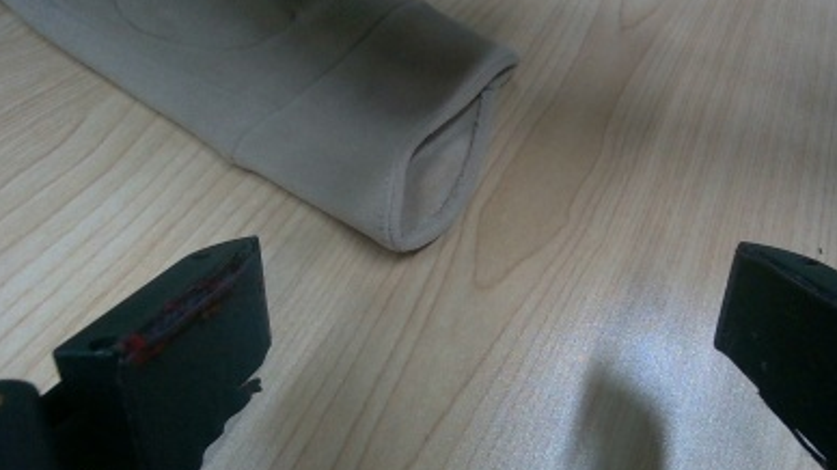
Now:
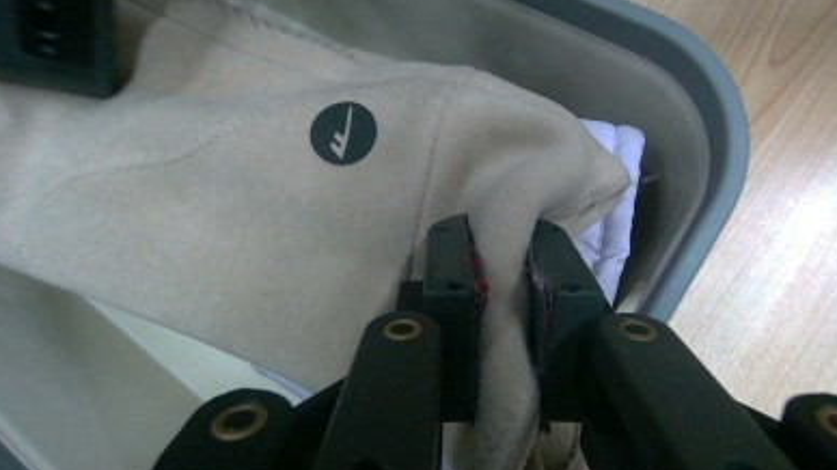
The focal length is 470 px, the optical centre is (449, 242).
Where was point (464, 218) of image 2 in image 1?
moved
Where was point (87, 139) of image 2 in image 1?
out of view
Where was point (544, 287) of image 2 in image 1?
on the gripper
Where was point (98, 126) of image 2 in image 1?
out of view
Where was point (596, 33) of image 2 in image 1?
out of view
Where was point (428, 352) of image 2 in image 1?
on the gripper
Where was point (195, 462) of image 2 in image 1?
on the gripper
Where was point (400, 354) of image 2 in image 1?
on the gripper
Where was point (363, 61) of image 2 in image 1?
out of view
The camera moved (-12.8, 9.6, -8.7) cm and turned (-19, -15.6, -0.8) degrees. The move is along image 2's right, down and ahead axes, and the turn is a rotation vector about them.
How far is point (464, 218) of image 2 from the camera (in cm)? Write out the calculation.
Match in image 1: it moved, so can't triangulate
Depth by eye ≈ 10.6 cm
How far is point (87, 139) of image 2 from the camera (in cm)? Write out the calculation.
Match in image 1: out of view, so can't triangulate
Depth by eye ≈ 12.9 cm
